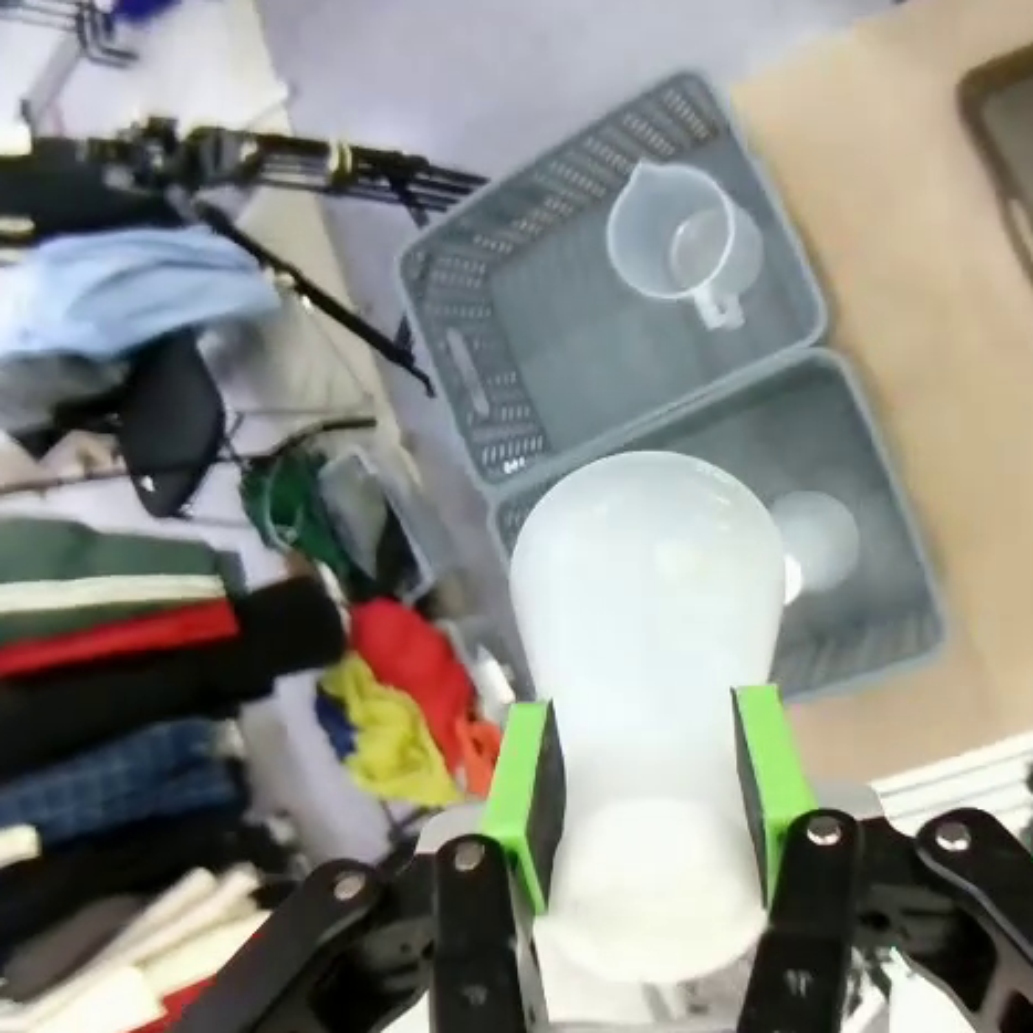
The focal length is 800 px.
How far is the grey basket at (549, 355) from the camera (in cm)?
66.9
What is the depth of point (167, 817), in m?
1.257
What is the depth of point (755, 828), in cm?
11.9
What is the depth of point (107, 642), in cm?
116.9
